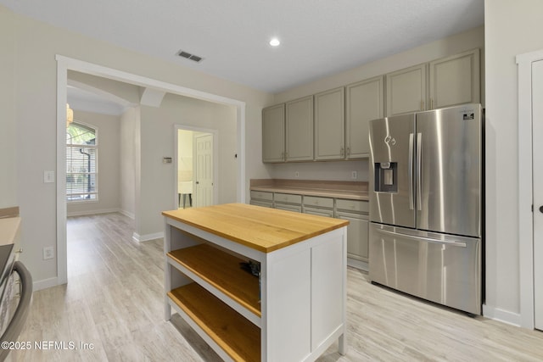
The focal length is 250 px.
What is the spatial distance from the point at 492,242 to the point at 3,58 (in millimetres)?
4515

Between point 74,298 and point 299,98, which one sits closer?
point 74,298

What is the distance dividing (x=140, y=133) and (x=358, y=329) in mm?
4272

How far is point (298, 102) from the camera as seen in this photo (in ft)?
13.1

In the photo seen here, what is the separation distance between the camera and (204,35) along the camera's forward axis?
273cm

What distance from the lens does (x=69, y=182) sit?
21.8ft

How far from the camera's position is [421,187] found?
89.4 inches

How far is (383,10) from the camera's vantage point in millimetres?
2295

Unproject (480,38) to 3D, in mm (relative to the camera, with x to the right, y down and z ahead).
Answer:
(2133, -1454, 2520)

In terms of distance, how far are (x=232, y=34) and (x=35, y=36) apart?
6.34 ft

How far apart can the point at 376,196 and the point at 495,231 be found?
0.96 m

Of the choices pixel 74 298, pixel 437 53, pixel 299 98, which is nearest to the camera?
pixel 74 298

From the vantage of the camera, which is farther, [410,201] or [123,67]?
[123,67]

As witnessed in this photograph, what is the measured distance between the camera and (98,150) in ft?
22.8

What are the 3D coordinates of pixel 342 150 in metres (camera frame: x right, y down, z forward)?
(0.99, -0.43, 3.44)

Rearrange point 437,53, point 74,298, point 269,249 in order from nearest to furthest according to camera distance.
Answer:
point 269,249 < point 74,298 < point 437,53

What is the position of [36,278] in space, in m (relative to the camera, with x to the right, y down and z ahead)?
(-2.35, 0.98, 2.47)

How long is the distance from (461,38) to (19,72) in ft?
14.7

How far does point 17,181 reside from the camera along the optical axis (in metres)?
2.35

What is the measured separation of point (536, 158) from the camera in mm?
1842

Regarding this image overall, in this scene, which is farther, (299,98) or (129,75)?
(299,98)

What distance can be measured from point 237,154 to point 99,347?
10.4 ft

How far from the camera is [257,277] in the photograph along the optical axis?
5.30ft
